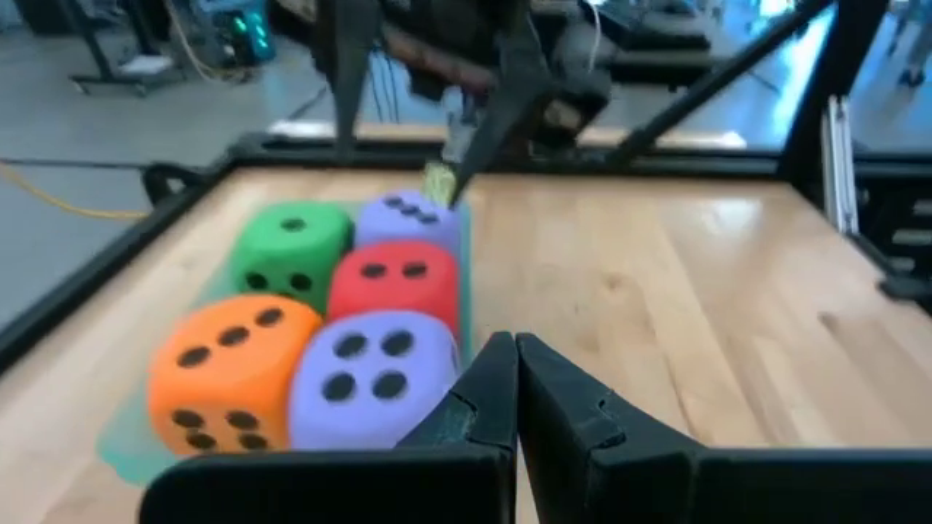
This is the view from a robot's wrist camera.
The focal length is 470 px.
[INFO] fingertip-nearest of the big dice at 396,275, the translucent green tray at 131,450: The big dice
